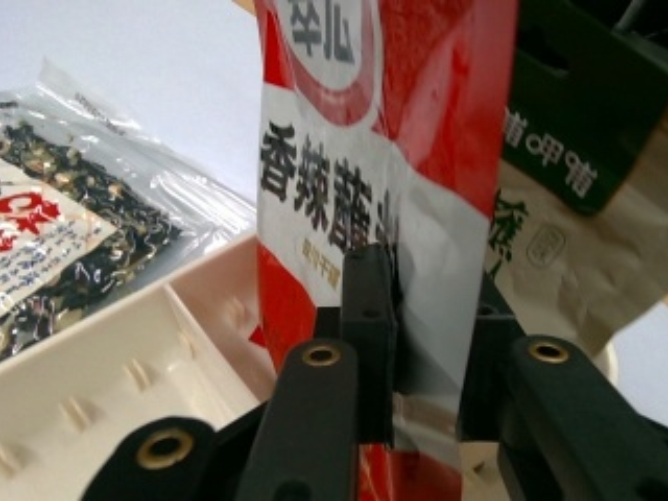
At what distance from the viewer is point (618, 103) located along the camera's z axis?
0.322ft

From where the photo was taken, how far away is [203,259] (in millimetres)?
191

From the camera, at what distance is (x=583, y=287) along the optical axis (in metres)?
0.134

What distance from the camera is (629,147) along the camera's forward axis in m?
0.101

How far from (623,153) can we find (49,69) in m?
0.377

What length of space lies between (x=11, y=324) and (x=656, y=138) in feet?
0.800

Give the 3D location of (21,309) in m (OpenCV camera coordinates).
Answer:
(-0.137, 0.026, 0.209)

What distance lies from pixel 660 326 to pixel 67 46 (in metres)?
0.467

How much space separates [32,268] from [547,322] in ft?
0.740

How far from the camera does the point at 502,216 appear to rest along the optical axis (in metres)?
0.149

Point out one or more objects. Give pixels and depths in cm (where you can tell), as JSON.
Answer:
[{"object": "box", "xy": [82, 385], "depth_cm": 18.2}, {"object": "packet", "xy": [364, 157]}]

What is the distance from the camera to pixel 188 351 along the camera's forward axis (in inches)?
8.27

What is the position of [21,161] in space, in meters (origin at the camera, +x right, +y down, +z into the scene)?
(-0.174, -0.050, 0.266)

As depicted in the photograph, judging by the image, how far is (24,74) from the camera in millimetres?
335

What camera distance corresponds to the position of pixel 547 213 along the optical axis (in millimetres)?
134

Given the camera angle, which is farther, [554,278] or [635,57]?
[554,278]

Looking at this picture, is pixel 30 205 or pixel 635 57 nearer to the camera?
pixel 635 57

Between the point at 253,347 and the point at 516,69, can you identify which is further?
the point at 253,347
